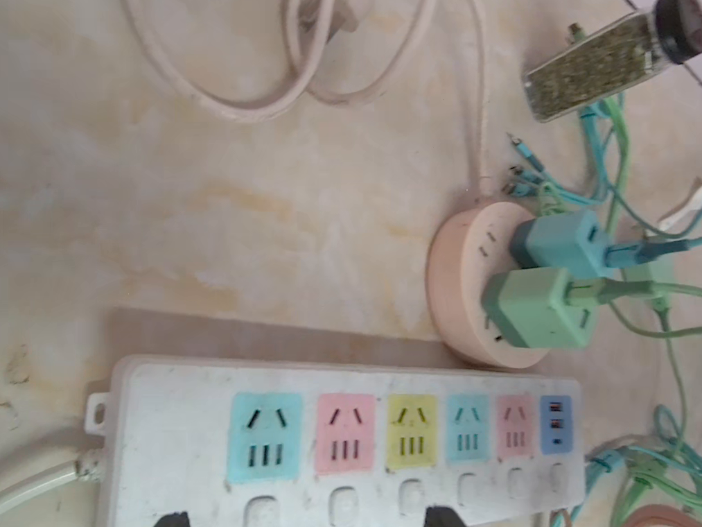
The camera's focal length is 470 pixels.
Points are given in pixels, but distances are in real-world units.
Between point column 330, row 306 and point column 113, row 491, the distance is 13.6 centimetres.
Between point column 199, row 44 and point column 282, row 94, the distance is 5.0 centimetres.
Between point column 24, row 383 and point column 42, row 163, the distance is 8.4 centimetres.
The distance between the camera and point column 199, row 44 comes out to 23.2 centimetres.
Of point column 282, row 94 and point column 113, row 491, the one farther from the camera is point column 282, row 94.
